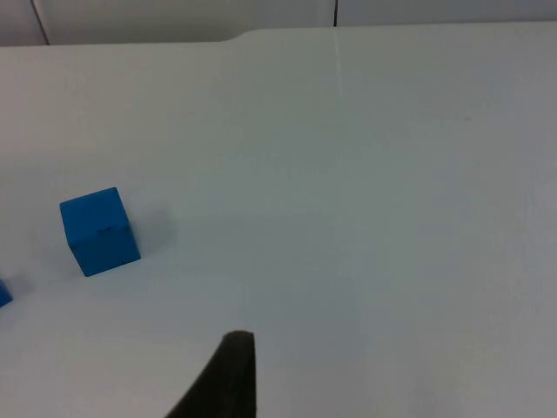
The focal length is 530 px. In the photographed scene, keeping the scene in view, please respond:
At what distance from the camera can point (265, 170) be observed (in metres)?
0.551

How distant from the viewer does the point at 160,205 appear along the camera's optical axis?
522mm

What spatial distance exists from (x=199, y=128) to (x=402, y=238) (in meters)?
0.260

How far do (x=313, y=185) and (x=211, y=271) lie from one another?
0.142 meters

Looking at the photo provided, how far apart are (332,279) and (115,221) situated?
0.190m

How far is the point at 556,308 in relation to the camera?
0.438 meters

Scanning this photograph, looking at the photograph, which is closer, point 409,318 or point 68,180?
point 409,318

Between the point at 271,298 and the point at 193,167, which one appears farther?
the point at 193,167

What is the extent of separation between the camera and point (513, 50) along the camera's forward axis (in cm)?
68.7

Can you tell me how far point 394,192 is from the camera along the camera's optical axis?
0.527 metres

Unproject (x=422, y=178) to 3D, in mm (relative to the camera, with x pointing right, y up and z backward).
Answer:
(147, 46, -539)

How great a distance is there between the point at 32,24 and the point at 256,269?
1.655ft

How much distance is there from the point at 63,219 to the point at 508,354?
1.217 feet

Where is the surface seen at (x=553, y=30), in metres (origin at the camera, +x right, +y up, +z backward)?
(0.369, 0.260, -0.717)

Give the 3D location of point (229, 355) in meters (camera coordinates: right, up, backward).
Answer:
(-0.009, -0.025, -0.102)

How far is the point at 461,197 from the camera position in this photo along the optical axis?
1.712ft

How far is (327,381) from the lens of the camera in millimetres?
400

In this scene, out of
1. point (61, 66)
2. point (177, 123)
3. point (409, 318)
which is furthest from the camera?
point (61, 66)

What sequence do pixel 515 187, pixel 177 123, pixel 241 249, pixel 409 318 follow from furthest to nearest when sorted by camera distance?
pixel 177 123
pixel 515 187
pixel 241 249
pixel 409 318

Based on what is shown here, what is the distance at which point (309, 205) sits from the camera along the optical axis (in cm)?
51.8

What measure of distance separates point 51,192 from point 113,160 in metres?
0.070

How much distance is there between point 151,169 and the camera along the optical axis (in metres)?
0.555

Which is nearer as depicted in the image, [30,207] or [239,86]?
[30,207]
